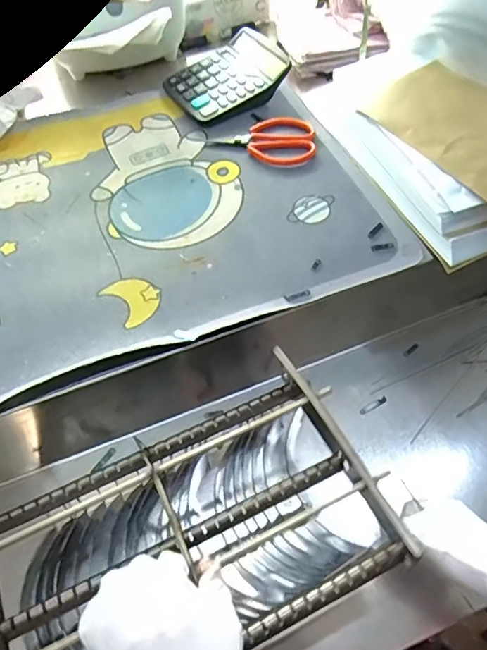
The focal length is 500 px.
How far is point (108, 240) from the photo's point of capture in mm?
538

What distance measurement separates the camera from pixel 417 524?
0.431 metres

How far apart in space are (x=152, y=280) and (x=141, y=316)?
45mm

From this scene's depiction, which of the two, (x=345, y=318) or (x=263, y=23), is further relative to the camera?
(x=263, y=23)

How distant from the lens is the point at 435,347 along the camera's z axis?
62.9 centimetres

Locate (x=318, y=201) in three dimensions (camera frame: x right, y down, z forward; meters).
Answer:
(0.083, -0.136, 0.557)

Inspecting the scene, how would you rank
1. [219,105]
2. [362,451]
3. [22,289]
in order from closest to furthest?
[22,289] → [362,451] → [219,105]

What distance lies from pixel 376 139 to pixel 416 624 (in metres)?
0.558

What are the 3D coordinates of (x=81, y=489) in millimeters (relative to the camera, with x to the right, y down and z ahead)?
(-147, 149, 458)

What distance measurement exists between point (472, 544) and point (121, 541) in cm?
30.6

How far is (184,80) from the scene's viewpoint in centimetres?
66.2

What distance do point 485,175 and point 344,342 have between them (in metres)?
0.263

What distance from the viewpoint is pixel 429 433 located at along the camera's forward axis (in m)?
0.576

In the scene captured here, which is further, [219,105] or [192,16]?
[192,16]

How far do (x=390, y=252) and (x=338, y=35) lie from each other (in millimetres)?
378

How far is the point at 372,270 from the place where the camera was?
511 mm

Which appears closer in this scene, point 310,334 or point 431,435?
point 431,435

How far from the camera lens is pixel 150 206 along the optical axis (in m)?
0.564

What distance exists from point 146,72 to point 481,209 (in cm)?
48.6

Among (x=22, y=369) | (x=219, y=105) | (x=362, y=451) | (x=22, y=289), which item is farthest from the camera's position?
(x=219, y=105)

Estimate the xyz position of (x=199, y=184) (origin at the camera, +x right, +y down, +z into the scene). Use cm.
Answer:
(-5.1, -16.1, 58.0)

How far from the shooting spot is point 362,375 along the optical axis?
61.5cm

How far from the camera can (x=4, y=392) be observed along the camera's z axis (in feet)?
1.486
